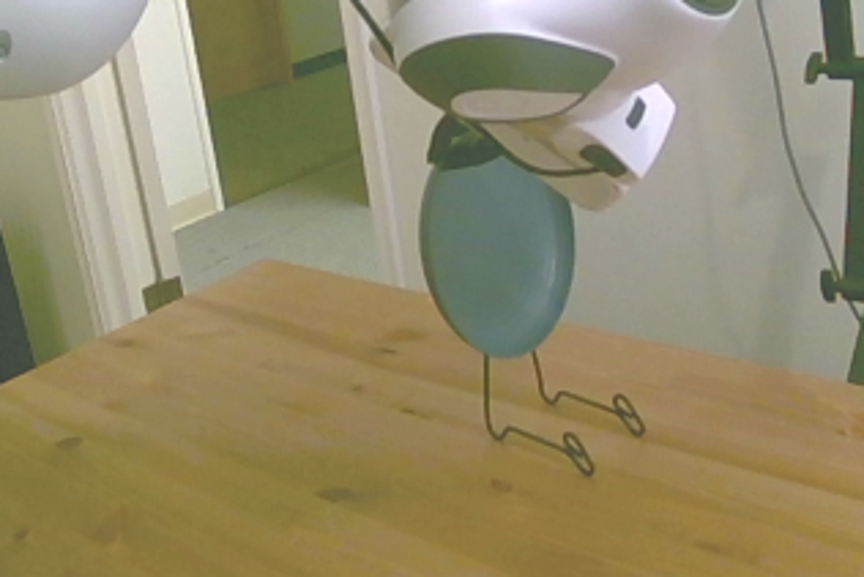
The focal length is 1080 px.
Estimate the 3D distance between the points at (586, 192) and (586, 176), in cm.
2.0
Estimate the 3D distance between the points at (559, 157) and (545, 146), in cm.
1.2
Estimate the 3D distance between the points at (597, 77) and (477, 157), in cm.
24.8
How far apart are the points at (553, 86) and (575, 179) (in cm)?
20.3
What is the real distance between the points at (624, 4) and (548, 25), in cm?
3.8
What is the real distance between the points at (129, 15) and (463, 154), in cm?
38.9
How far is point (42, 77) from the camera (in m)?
0.429
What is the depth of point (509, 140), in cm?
73.0
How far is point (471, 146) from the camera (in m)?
0.777
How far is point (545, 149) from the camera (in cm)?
71.6
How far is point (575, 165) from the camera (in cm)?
71.4
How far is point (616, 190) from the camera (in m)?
0.697
